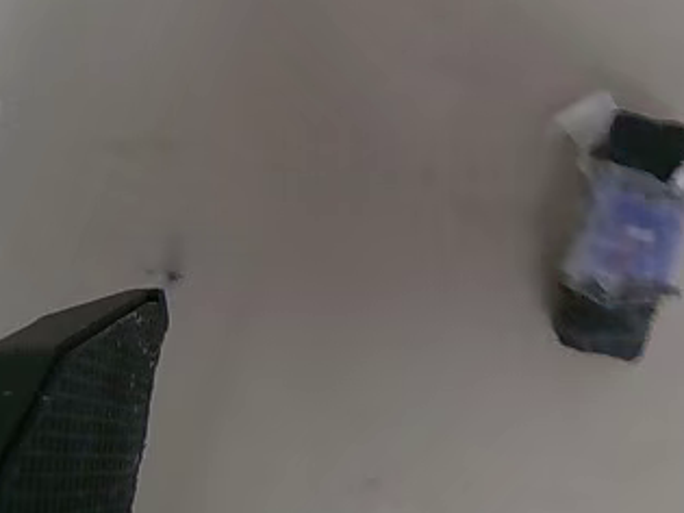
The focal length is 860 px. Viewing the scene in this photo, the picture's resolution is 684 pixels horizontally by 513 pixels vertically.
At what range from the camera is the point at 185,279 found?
16.2 cm

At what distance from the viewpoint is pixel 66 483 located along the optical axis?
7.5 cm

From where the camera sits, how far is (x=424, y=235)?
6.14 inches

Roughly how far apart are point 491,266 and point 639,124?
0.116 feet

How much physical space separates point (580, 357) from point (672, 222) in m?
0.03

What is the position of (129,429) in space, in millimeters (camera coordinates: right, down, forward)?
(-22, 18, 92)

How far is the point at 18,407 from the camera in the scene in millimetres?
69

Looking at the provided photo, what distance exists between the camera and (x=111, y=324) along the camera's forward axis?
89mm

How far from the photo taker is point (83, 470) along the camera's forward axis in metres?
0.08

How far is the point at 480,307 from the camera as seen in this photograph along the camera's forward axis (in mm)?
153

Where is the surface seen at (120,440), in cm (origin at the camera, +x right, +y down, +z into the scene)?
(-2.2, 1.9, 8.9)

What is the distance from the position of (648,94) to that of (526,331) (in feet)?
0.16

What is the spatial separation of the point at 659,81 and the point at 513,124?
27 millimetres

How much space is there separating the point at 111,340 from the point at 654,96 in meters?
0.11

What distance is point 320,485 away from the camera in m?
0.15

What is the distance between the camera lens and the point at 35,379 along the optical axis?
7.3 centimetres

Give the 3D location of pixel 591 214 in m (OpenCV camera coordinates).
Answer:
(0.043, -0.007, 0.145)
